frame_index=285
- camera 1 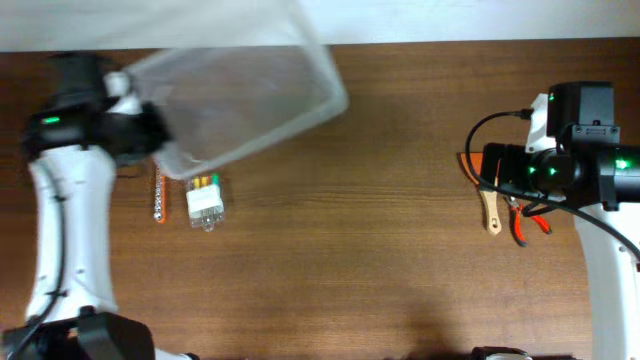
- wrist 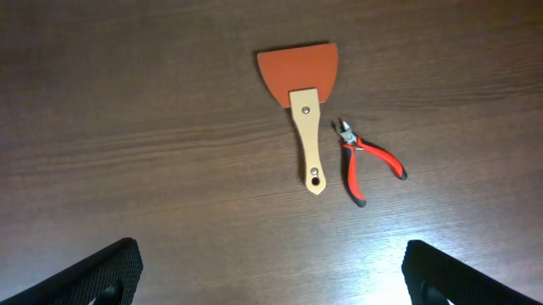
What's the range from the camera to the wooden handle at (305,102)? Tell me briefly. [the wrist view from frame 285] 33.9 centimeters.
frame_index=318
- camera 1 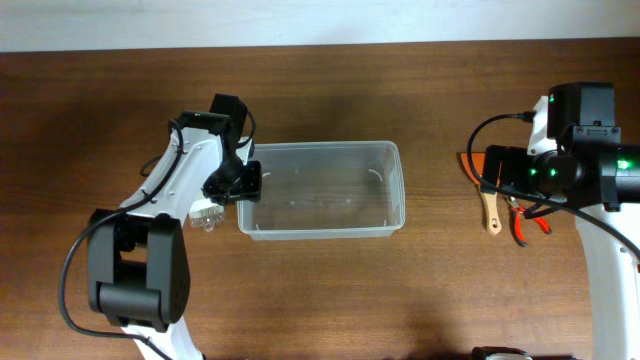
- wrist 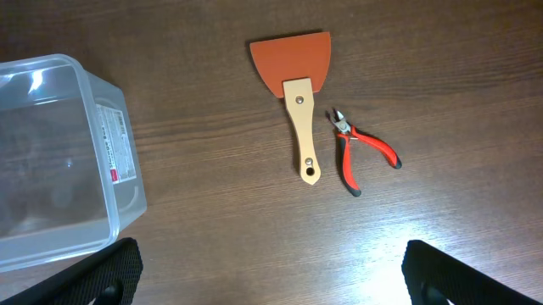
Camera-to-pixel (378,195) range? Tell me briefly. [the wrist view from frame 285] I'd say 35.6 centimeters.
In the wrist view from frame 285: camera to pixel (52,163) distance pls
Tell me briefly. 35.5 centimeters from the camera.
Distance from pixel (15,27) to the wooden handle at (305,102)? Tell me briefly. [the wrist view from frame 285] Looks like 38.6 centimeters.
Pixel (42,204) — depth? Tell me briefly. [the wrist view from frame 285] I'd estimate 35.5 centimeters.
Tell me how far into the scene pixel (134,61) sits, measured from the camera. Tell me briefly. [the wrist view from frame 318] Estimated at 34.8 centimeters.
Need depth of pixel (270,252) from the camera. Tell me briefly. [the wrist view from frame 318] Depth: 35.7 centimeters.
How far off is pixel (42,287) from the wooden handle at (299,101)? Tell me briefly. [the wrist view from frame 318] Around 30.5 centimeters, point to point.
